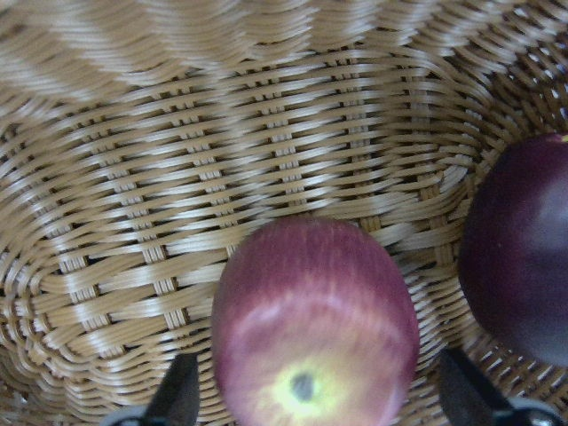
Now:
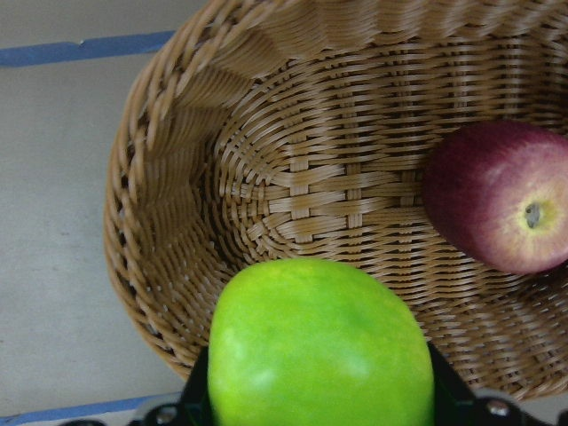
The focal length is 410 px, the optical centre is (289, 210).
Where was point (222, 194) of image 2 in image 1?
out of view
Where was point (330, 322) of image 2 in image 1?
out of view
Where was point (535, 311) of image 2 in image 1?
hidden
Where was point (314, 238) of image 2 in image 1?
[127, 348]
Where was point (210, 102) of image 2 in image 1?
out of view
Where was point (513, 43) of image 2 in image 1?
[347, 55]
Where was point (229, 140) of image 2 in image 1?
out of view
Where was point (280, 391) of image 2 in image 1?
out of view
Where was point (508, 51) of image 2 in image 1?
[343, 69]
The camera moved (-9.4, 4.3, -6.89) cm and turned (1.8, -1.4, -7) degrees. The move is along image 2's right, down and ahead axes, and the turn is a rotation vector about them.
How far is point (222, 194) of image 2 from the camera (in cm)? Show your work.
Match in image 1: out of view, so can't triangulate
Depth ≈ 24.3 cm
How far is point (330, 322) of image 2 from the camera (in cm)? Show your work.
Match in image 1: out of view, so can't triangulate
Depth ≈ 13.2 cm
